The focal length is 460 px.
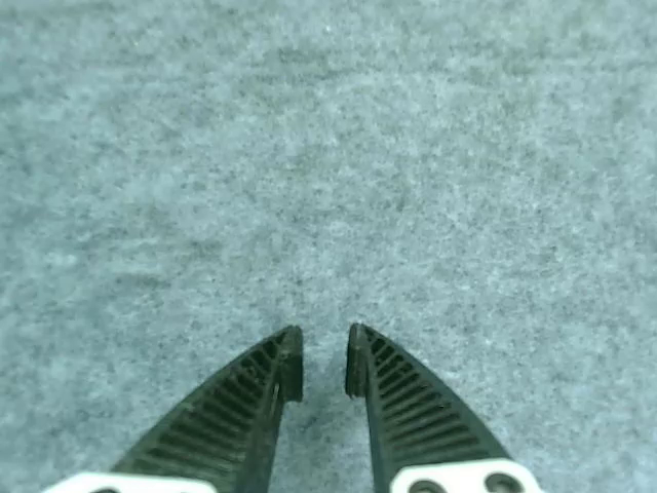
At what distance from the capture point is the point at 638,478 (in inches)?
6.46

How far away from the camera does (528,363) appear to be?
169mm

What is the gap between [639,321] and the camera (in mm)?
174

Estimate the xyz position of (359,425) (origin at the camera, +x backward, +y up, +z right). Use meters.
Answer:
(-0.159, -0.061, 0.012)

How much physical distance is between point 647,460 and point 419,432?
134 millimetres

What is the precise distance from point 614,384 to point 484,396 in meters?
0.049

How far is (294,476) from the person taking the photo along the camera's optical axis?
154 mm

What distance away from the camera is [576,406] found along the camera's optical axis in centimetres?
16.8

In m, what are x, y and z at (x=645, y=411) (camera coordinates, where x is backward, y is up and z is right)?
(-0.169, -0.060, 0.116)

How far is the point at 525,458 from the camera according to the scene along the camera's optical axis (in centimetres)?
16.3

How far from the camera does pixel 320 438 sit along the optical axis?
157mm

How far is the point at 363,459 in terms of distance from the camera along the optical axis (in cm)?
15.6

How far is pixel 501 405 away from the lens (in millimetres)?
166

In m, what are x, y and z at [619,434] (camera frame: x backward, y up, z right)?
(-0.167, -0.067, 0.106)
